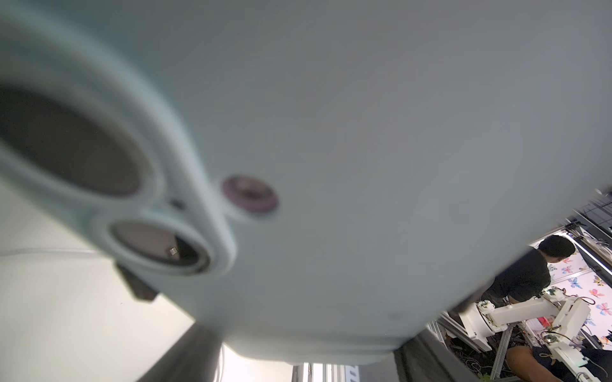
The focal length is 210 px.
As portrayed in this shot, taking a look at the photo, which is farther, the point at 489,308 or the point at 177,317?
the point at 489,308

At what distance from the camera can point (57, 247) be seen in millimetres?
207

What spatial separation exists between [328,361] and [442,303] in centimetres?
6.1

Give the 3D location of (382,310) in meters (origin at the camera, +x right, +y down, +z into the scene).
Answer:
(0.025, 0.036, 0.068)

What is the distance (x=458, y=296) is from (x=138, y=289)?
0.097 metres

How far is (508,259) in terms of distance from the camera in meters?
0.055

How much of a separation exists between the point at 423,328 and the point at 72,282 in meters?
0.291

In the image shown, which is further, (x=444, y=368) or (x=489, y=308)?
(x=489, y=308)

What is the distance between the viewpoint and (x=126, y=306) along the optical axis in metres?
0.218

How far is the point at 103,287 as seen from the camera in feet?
0.701

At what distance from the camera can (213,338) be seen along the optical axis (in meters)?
0.081

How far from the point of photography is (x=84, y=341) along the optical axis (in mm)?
187

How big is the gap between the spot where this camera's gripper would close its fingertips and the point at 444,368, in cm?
5.2

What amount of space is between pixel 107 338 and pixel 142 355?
0.035 m

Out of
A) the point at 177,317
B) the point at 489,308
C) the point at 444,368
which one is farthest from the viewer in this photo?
the point at 489,308

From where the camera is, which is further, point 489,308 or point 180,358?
point 489,308

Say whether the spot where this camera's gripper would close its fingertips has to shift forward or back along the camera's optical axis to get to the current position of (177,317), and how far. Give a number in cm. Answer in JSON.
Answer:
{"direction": "forward", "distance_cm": 14.7}

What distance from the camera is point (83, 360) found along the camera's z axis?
7.15 inches

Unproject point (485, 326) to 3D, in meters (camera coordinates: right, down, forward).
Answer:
(0.696, 0.493, 0.829)

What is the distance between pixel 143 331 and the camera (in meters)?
0.216

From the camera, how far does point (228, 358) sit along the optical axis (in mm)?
255

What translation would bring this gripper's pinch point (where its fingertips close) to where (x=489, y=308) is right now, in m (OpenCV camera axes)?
(0.722, 0.383, 0.744)

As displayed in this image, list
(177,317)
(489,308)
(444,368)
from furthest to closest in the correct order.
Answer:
(489,308) > (177,317) > (444,368)

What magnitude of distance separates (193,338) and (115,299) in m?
0.217

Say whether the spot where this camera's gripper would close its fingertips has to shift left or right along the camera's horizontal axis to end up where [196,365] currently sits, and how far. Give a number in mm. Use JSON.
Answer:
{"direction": "left", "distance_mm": 37}

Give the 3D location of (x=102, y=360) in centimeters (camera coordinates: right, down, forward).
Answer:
(-17.9, 14.1, 18.9)
